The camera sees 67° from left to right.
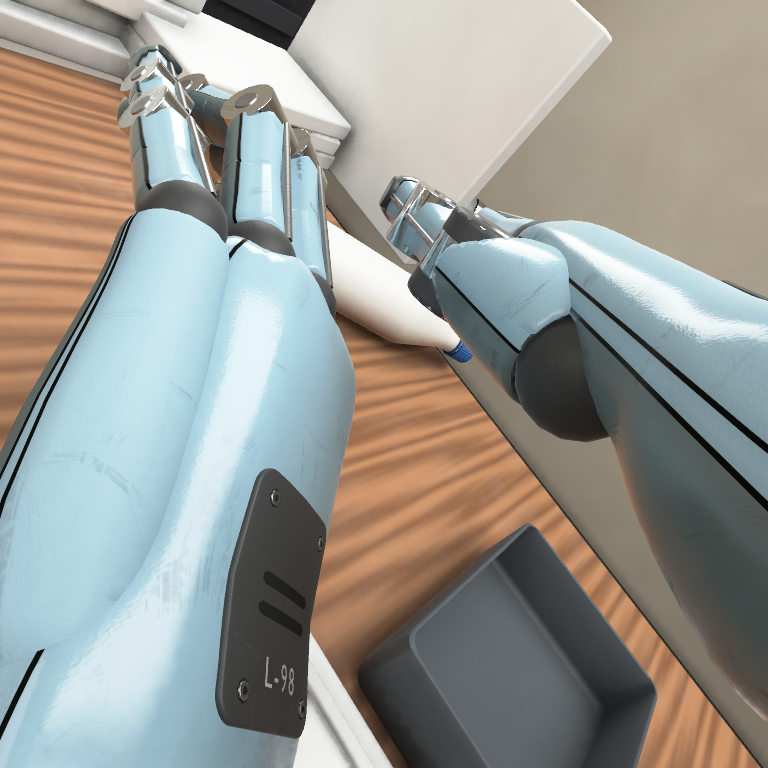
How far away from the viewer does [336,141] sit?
732 millimetres

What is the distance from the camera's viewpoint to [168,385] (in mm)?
91

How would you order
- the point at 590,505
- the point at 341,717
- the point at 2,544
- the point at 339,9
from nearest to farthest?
the point at 2,544, the point at 341,717, the point at 339,9, the point at 590,505

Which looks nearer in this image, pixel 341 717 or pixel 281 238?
pixel 281 238

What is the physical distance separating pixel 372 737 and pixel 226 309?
0.843 feet

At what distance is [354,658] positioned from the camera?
12.66 inches

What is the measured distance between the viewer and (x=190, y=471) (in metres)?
0.09

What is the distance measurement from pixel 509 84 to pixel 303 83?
0.851 feet

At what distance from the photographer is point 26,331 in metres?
0.32

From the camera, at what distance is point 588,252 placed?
11.4 centimetres

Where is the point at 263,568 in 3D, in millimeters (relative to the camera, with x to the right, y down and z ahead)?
(-20, 31, 98)

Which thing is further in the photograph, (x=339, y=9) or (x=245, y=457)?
(x=339, y=9)

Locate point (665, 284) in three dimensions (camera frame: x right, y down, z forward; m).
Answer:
(0.045, -0.016, 0.092)

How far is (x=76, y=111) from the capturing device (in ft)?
1.61

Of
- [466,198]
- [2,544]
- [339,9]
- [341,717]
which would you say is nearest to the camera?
[2,544]

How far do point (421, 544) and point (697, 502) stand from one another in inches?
14.45

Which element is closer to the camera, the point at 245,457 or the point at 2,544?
the point at 2,544

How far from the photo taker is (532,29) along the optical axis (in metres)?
0.60

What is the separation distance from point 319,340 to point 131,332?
0.156ft

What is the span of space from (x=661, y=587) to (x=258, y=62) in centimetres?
207.5

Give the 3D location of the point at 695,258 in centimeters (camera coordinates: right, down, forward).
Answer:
(98.9, -39.9, 184.1)

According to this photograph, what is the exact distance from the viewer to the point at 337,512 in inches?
15.14

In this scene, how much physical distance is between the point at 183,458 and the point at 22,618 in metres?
0.03
